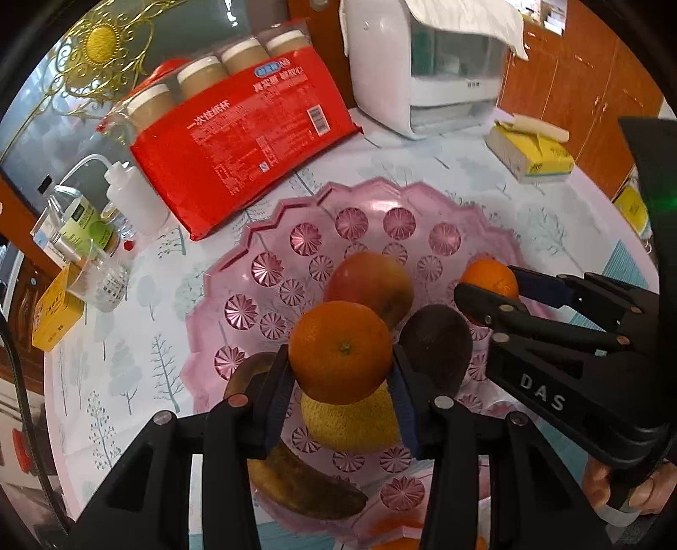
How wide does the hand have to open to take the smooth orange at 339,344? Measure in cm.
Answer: Just about 4 cm.
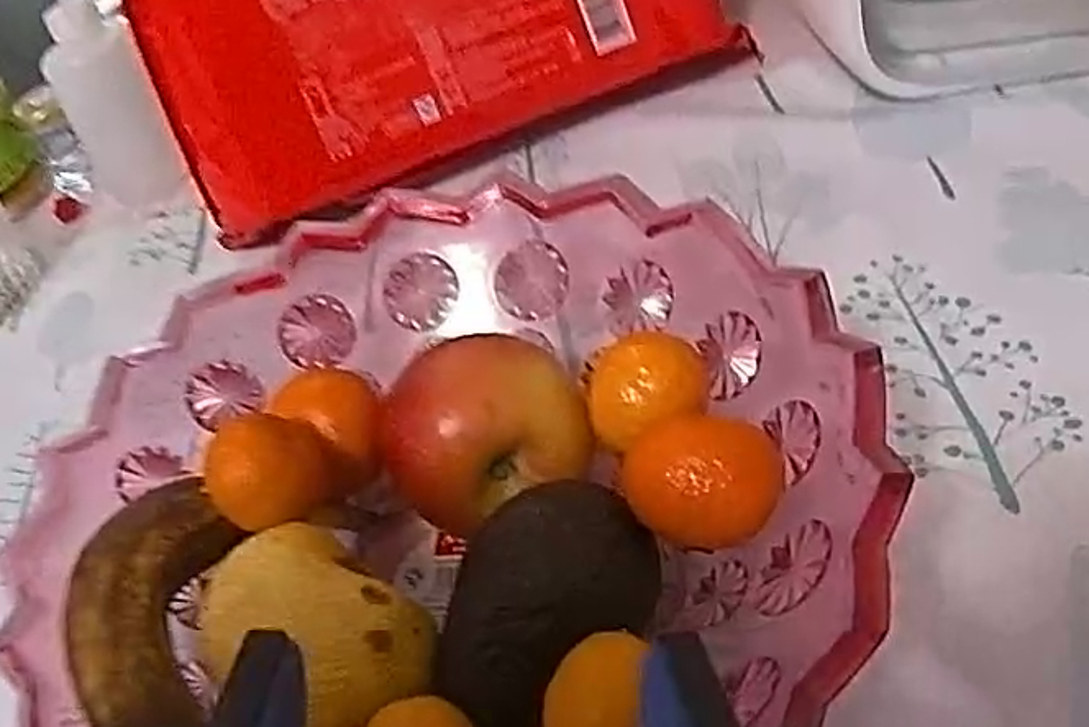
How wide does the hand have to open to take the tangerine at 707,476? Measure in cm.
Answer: Just about 5 cm.
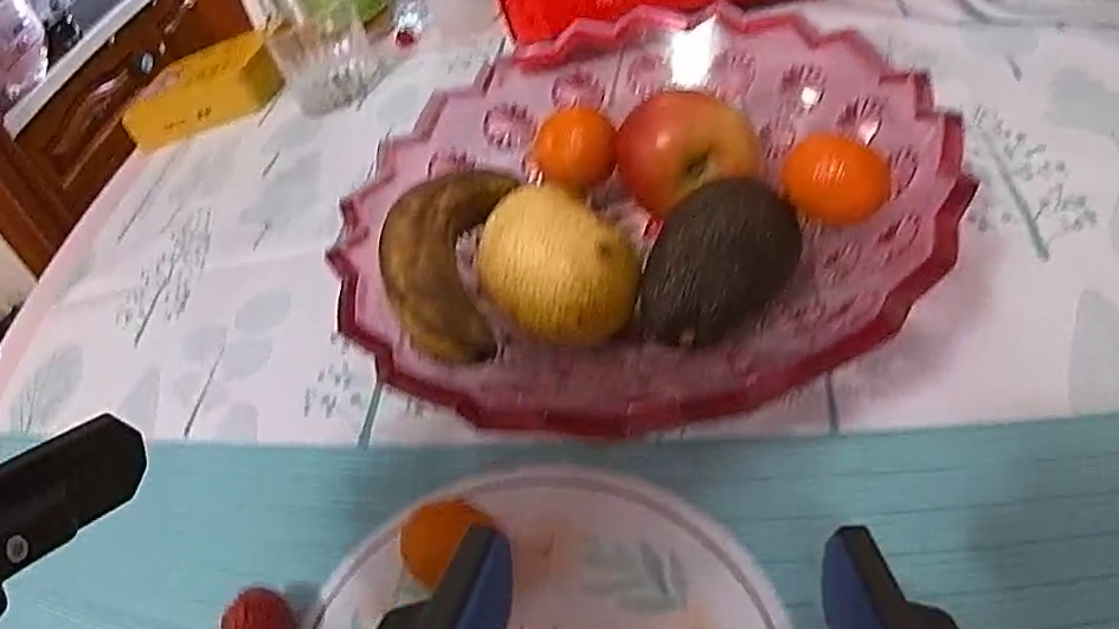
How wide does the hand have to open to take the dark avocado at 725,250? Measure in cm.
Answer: Just about 5 cm.
